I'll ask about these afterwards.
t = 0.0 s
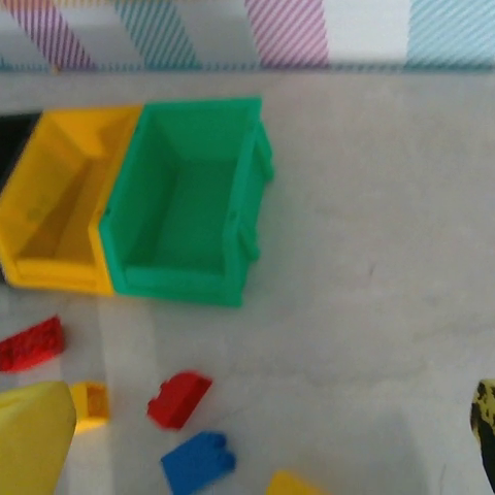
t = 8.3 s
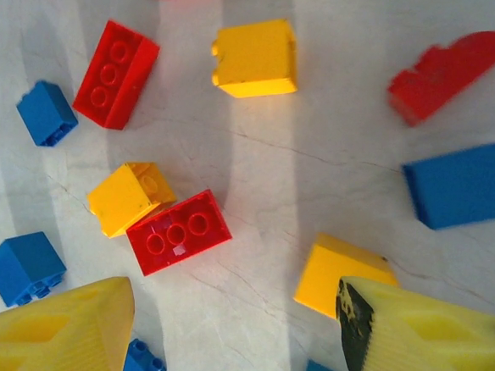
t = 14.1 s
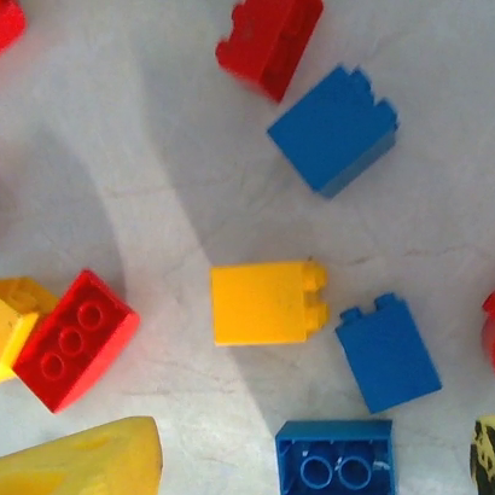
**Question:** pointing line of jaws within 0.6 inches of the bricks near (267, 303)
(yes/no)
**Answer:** no

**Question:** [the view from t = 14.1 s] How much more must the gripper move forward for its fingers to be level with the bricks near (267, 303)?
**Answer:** Roughly 4 inches ahead of the tips.

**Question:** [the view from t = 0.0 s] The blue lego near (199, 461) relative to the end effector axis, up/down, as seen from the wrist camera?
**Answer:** Should be 7 inches down.

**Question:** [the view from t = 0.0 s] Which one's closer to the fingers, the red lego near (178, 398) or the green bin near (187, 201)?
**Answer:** The red lego, it's closer.

